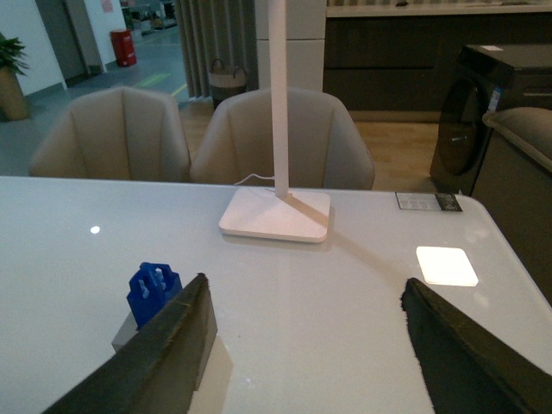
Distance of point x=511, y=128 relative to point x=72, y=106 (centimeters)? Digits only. 158.1
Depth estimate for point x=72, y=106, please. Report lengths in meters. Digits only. 1.004
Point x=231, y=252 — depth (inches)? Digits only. 25.2
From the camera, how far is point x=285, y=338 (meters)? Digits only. 0.471
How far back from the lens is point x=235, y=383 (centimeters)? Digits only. 41.8
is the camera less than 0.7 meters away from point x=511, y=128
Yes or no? No.
